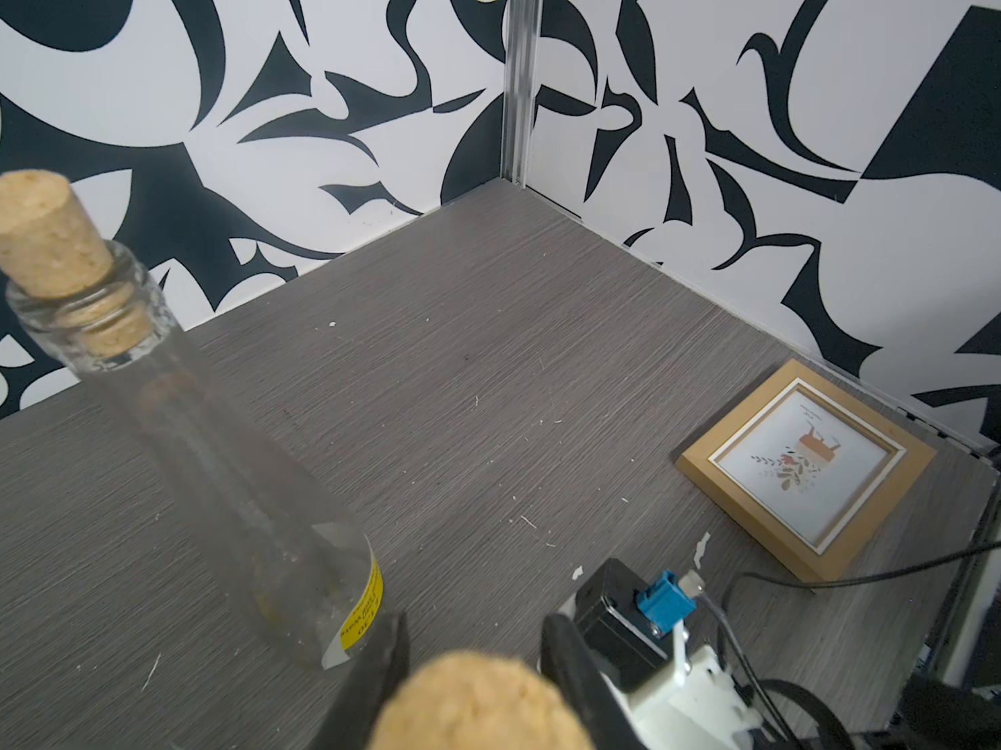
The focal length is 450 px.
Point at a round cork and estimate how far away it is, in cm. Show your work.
Pixel: (478, 732)
Opposite edges: (373, 729), (583, 729)
Size in the image = 583 − 373 = 210 px
Physical size ≈ 3.0 cm
Distance = focal length × physical size ÷ size in the image = 450 × 3.0 ÷ 210 = 6.4 cm
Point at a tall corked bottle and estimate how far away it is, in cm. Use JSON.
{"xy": [281, 542], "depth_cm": 19.8}
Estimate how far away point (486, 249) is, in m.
0.652
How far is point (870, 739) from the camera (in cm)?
15.9
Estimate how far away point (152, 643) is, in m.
0.348
